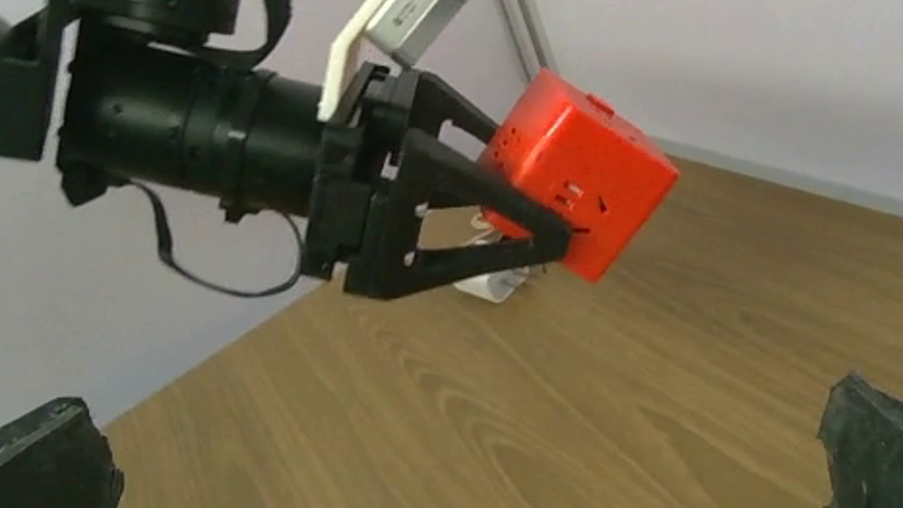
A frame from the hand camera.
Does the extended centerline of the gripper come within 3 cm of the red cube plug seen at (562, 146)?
no
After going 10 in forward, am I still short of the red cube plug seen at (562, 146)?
no
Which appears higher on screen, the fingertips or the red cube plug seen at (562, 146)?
the red cube plug seen at (562, 146)
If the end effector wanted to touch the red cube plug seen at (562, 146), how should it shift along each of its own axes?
3.7 cm right, 4.5 cm down, 19.3 cm forward
